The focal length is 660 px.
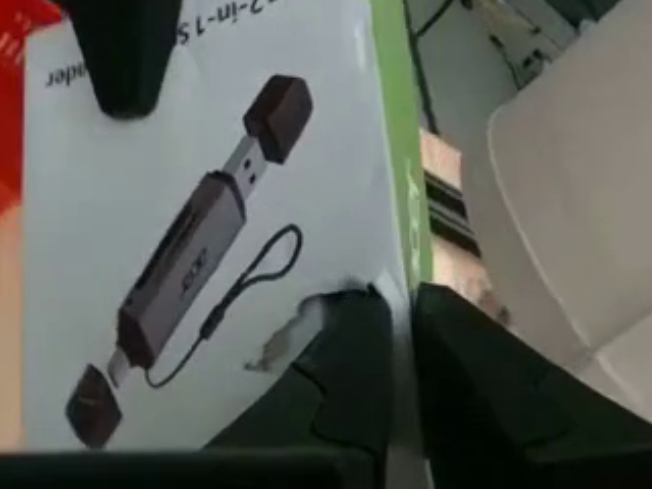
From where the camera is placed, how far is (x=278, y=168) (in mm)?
111

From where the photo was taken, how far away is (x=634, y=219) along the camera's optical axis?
18.3 cm

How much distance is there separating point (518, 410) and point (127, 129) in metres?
0.089

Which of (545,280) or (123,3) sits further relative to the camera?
(545,280)

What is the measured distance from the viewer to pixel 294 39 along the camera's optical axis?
0.368 feet

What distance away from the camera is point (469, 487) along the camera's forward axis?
0.253 ft

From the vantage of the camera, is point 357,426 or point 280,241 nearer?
point 357,426

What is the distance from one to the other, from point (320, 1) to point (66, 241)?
65 millimetres

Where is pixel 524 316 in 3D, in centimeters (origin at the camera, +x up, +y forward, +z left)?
(-2.2, 20.0, -6.0)

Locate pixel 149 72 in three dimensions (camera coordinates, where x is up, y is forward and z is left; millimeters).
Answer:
(31, 118, 31)

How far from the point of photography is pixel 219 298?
0.114 meters

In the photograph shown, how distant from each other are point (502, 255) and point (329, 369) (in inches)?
5.83

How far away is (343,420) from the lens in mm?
64

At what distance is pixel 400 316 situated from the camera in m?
0.099

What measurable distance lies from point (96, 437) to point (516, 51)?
15.358 ft

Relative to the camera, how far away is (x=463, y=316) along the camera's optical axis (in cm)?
9.1

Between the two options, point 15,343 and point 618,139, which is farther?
point 15,343

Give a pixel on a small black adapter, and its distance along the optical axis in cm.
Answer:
(212, 229), 11.5 cm
